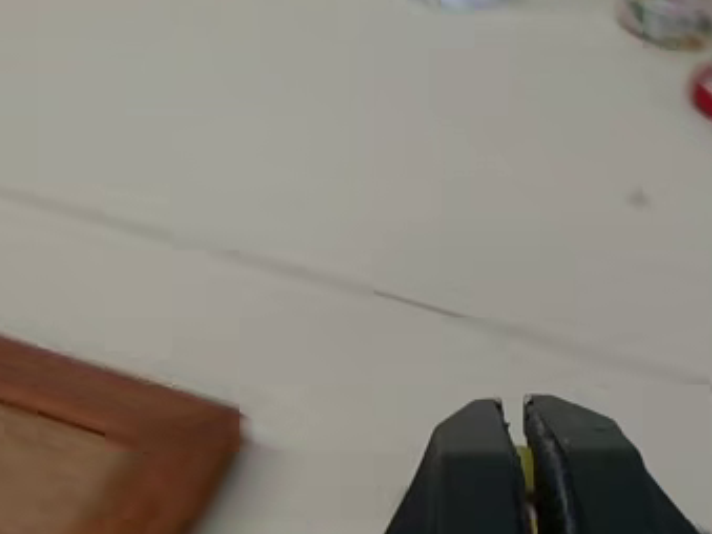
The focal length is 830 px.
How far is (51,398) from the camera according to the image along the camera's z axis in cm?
19.1

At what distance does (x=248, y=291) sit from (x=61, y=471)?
0.089 metres

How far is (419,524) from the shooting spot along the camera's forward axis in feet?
0.236

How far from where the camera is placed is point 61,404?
0.622ft

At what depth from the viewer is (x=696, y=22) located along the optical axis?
47.5cm

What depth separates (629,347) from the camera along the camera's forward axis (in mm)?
253

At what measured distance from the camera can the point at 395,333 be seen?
0.244 meters

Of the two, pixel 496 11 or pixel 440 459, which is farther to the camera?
pixel 496 11

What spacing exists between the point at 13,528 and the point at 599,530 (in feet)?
0.439

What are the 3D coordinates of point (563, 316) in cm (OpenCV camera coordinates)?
(6.7, 1.6, 26.2)

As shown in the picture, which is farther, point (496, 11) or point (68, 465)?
point (496, 11)

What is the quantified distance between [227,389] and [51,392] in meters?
0.043

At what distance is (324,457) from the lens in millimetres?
199

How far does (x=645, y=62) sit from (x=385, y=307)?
0.279 m

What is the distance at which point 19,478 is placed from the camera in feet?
0.570

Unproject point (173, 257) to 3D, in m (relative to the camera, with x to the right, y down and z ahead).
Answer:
(-0.055, -0.002, 0.261)
